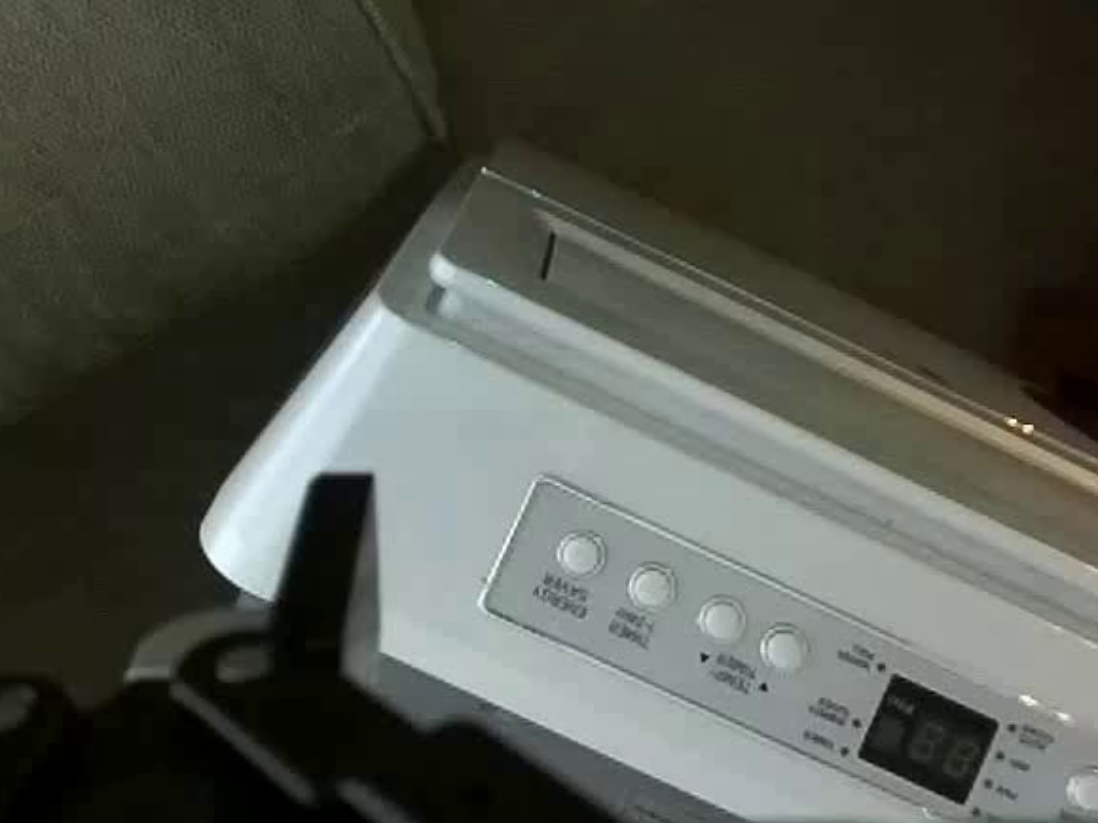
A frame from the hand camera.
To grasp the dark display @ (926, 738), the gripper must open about 3.9 cm.
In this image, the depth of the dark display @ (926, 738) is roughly 45.5 cm.
